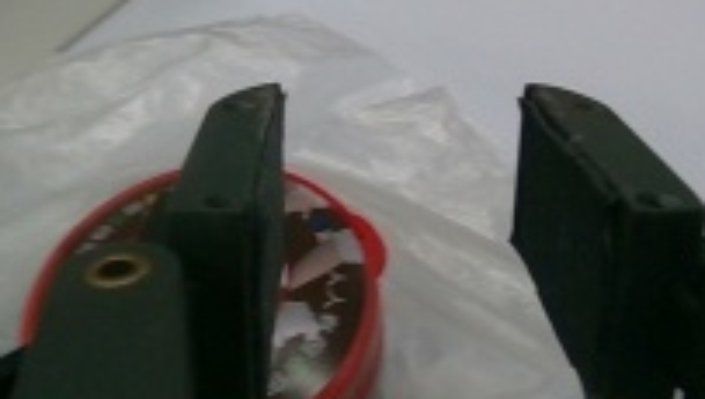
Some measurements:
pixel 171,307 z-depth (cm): 6
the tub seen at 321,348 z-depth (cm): 13
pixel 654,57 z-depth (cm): 28
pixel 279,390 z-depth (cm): 12
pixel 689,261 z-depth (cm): 8
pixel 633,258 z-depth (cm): 8
